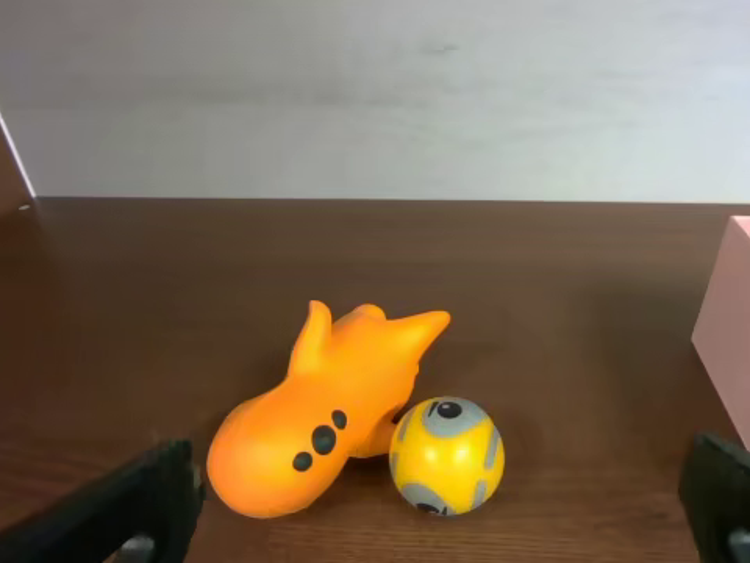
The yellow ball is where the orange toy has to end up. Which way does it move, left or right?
Right.
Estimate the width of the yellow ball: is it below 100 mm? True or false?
True.
